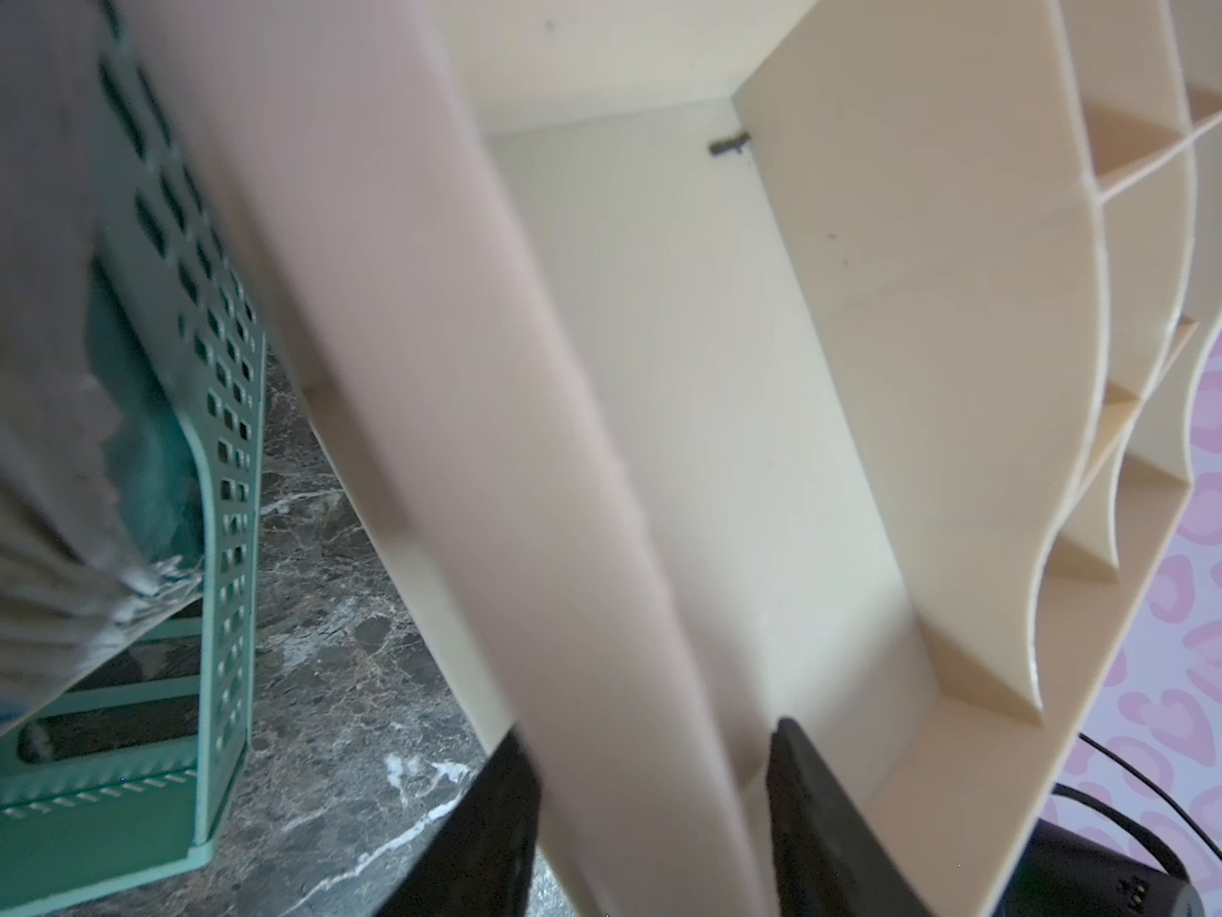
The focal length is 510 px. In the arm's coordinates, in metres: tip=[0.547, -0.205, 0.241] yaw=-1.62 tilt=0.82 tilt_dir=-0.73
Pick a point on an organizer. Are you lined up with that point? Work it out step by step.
Organizer: at (57, 832)
Spot straight below the gripper: (426, 605)
Offset right in the picture ≈ -0.120 m
Offset up in the picture ≈ -0.057 m
Picture right, in the arm's axes = (cos(yaw), sin(yaw)) = (cos(-1.62), sin(-1.62)) = (-0.049, -0.999)
Picture up, in the arm's axes = (-sin(yaw), cos(yaw)) = (0.999, -0.049)
Move = offset right × picture right + offset up × picture up = -0.120 × (-0.049, -0.999) + (-0.057) × (0.999, -0.049) = (-0.051, 0.123) m
New position = tip + move = (0.547, -0.205) + (-0.051, 0.123) = (0.496, -0.082) m
Distance to move = √((-0.051)² + 0.123²) = 0.133 m
Lined up (within 0.02 m)? 0.133 ≥ 0.02, so no
